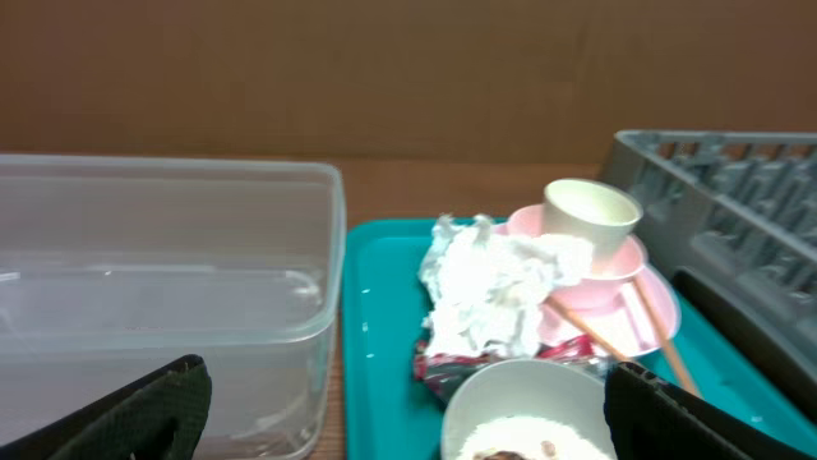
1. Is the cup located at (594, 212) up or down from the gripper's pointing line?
down
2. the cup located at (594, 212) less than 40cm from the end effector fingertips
yes
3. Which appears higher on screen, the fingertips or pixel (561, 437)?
the fingertips
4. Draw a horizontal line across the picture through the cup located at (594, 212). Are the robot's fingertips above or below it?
below
